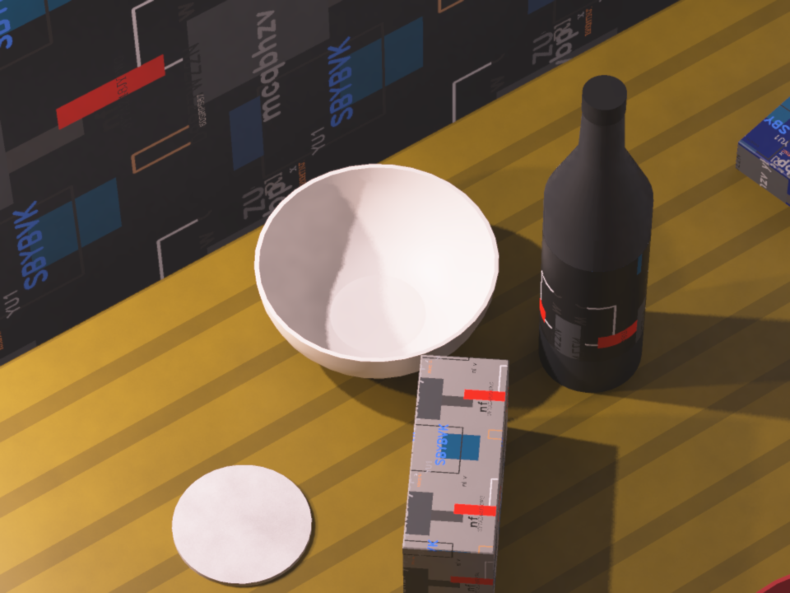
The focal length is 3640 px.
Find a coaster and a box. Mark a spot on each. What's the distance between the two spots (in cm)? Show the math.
Coaster: pixel (241, 525), depth ~ 257.9 cm
Box: pixel (456, 476), depth ~ 250.4 cm
Gap in the image plane ~ 15.6 cm
Depth gap = 257.9 - 250.4 = 7.5 cm
Distance = sqrt(gap in the image plane**2 + depth gap**2) = sqrt(15.6**2 + 7.5**2) = 17.3 cm
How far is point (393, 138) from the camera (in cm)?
324.4
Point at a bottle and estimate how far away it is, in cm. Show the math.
Pixel: (595, 251)
Opposite edges: (542, 231), (650, 236)
Size in pixels = sqrt((650 - 542)**2 + (236 - 231)**2) = 108 px
Physical size ~ 7.5 cm
Depth = focal length * physical size / size in pixels = 3640 * 7.5 / 108 = 252.8 cm
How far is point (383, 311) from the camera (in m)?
2.686
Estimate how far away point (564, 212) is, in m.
2.495
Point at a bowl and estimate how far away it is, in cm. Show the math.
Pixel: (376, 269)
Opposite edges: (255, 270), (497, 270)
Size in pixels = 497 - 255 = 242 px
Physical size ~ 17.5 cm
Depth = focal length * physical size / size in pixels = 3640 * 17.5 / 242 = 263.2 cm
